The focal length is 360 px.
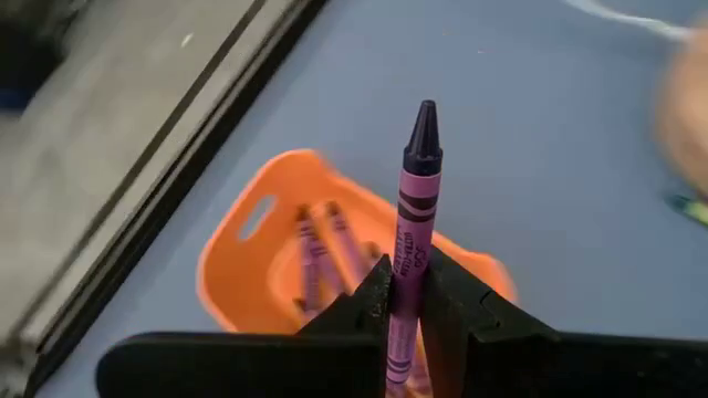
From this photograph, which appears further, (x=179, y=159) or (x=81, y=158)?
(x=81, y=158)

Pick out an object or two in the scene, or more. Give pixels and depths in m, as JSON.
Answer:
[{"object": "purple crayon", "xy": [412, 233], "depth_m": 0.084}, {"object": "orange tray", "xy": [249, 249], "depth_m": 0.229}]

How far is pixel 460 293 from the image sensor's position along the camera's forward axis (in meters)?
0.07

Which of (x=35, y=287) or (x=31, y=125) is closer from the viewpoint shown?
(x=35, y=287)

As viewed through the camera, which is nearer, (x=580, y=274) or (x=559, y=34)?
(x=580, y=274)

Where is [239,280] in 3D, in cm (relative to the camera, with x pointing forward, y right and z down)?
(22.5, -7.4, 4.9)

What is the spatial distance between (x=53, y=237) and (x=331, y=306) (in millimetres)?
2042

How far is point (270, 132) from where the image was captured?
301 mm

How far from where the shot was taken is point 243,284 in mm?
226

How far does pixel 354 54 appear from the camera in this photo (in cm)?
29.9

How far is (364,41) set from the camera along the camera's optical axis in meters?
0.30

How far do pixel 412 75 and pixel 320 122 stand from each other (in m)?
0.08

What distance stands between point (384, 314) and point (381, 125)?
21.8 centimetres

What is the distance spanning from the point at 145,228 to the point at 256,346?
1.012 ft

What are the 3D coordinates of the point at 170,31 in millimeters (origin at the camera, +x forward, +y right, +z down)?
(1797, -942, -867)

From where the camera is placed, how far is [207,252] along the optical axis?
20.6 cm

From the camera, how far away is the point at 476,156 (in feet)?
0.78

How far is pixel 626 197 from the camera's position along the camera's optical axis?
20.3 cm
